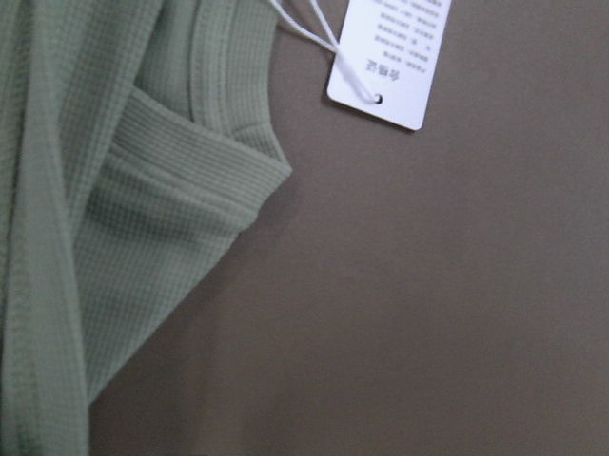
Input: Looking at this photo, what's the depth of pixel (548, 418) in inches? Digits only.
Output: 7.5
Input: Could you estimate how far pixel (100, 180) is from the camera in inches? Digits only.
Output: 5.4
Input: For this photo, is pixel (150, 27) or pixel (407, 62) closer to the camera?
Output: pixel (150, 27)
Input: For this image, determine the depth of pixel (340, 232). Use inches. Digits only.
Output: 6.4
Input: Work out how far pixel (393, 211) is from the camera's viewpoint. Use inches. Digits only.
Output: 6.6
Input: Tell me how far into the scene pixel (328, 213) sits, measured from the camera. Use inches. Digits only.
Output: 6.4
